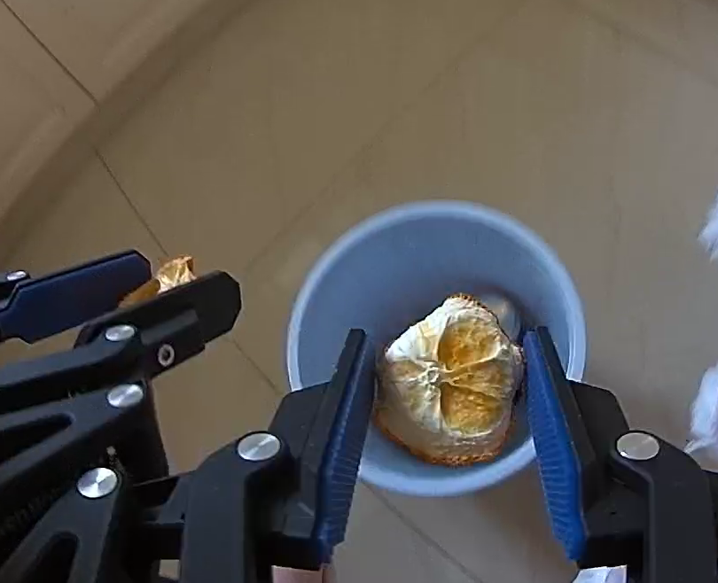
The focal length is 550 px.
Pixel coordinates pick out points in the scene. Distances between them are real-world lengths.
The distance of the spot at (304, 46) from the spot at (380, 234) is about 60.9 cm.
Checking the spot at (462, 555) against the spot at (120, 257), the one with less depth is the spot at (120, 257).
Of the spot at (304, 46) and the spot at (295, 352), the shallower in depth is the spot at (295, 352).
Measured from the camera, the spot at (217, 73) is 97.6 cm away.
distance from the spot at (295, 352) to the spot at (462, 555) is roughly 35.4 cm
